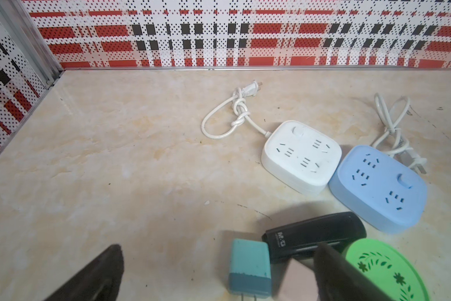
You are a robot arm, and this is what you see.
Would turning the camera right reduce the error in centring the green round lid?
yes
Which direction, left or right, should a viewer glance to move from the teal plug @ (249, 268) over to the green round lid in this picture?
right
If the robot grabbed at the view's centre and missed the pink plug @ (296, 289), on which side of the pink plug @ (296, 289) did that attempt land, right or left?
left
